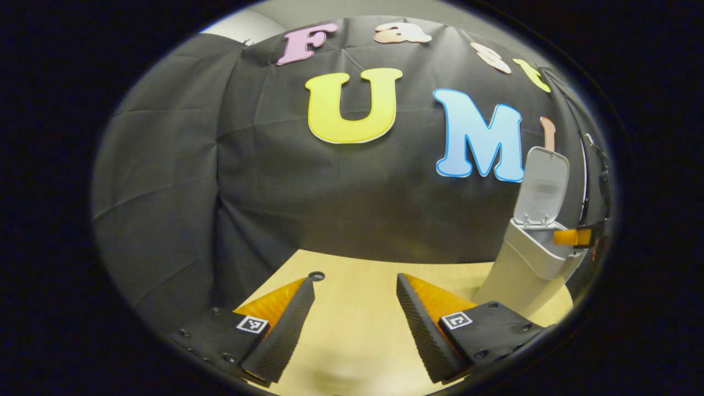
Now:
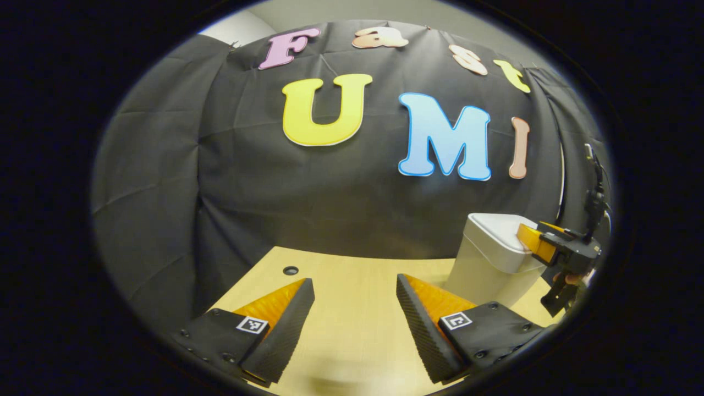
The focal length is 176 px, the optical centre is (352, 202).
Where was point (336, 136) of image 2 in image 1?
[368, 133]
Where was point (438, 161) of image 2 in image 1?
[476, 162]
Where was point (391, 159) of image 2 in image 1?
[427, 159]
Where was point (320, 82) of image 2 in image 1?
[346, 77]
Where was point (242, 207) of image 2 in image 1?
[265, 208]
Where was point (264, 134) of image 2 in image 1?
[288, 131]
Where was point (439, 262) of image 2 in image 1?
[473, 266]
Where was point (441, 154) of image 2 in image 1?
[478, 154]
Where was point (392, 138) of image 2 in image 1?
[428, 136]
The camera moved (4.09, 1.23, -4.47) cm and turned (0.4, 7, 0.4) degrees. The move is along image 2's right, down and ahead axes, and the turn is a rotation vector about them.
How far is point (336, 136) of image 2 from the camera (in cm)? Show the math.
In image 1: (368, 133)
Lens distortion: too large to triangulate
Depth ~ 57.8 cm
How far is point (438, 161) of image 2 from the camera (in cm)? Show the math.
In image 1: (476, 162)
Lens distortion: too large to triangulate
Depth ~ 56.5 cm
